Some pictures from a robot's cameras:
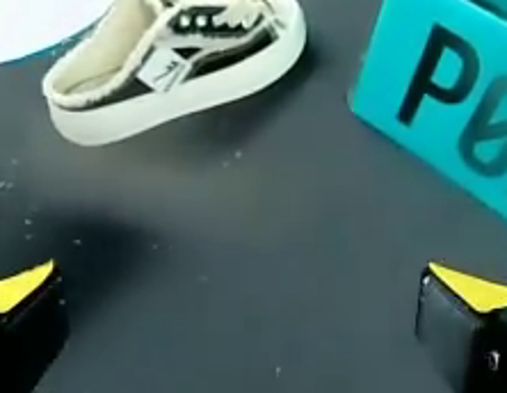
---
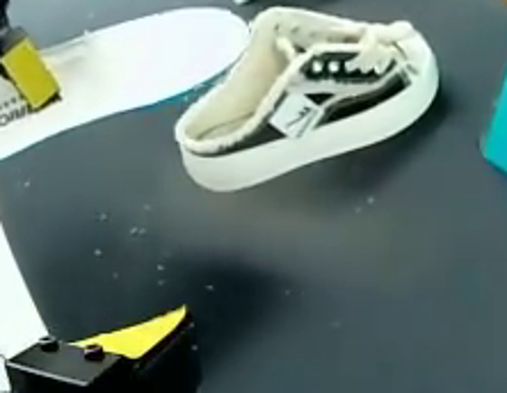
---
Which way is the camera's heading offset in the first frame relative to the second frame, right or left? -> right
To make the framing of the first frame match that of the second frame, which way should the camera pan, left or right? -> left
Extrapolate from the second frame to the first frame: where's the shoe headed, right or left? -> left
